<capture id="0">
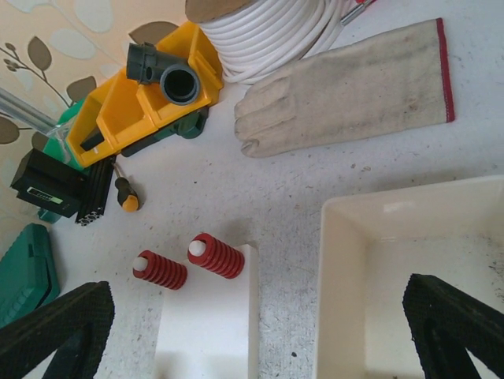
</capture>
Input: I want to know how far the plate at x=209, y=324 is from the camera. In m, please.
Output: 0.30
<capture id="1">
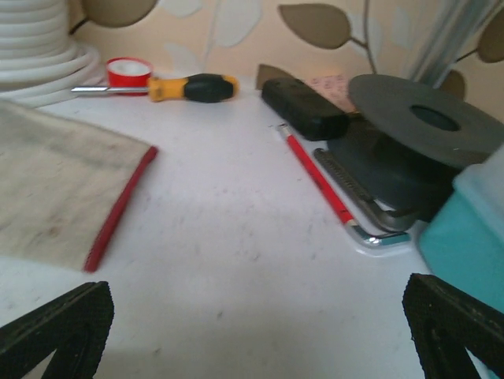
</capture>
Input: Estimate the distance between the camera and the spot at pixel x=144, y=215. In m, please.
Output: 0.23
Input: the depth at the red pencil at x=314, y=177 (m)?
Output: 0.31
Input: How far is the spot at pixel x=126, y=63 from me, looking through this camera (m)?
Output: 0.36
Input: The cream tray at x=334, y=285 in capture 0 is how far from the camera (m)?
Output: 0.20
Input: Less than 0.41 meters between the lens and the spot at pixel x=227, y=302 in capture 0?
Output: Yes.
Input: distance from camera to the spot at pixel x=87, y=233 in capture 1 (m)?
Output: 0.19
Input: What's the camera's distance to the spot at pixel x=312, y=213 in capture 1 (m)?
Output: 0.27
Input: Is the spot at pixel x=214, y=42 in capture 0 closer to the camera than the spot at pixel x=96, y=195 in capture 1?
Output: No.
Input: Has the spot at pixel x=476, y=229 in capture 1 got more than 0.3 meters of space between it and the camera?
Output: No.
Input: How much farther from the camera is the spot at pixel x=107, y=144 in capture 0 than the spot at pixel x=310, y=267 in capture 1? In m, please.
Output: 0.36
